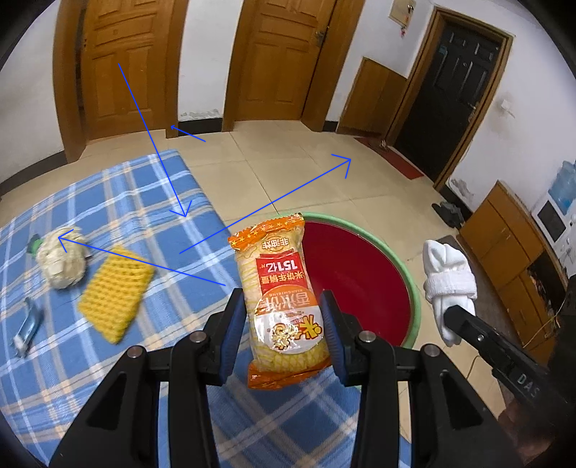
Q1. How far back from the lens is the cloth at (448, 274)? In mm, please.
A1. Approximately 135 mm.

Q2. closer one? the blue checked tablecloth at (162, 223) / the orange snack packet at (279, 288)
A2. Looks like the orange snack packet.

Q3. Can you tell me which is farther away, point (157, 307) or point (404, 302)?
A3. That's point (404, 302).

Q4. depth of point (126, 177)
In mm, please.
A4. It's roughly 260 mm from the lens.

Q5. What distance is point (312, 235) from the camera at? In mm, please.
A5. I'd estimate 337 mm.

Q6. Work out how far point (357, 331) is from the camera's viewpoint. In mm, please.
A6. It's 79 mm away.

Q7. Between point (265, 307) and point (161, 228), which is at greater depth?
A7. It would be point (161, 228).

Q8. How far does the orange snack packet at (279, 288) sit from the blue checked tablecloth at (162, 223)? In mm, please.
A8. About 181 mm.

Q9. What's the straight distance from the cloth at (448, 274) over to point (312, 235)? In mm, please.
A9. They're about 222 mm apart.

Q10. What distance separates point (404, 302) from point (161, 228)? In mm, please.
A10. I'd say 312 mm.

